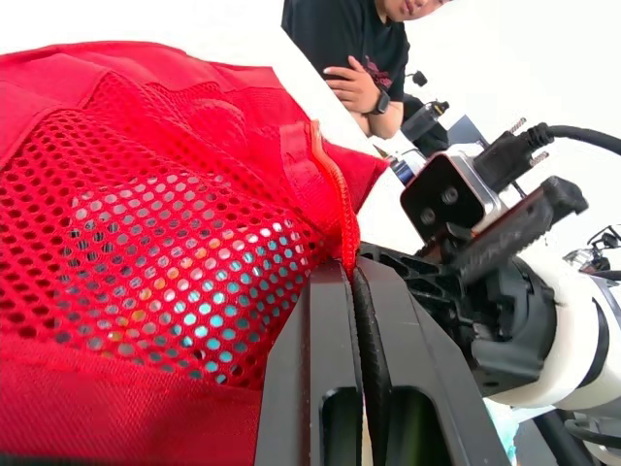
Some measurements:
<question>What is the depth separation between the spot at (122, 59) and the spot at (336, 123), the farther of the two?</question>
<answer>Around 43 cm deeper.</answer>
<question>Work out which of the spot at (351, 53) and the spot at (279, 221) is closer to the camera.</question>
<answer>The spot at (279, 221) is nearer.</answer>
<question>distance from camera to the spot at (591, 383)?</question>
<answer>The depth is 17 cm.</answer>
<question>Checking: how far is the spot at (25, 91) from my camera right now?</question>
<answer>Roughly 15 cm.</answer>
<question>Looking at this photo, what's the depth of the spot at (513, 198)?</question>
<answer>17 cm or so.</answer>
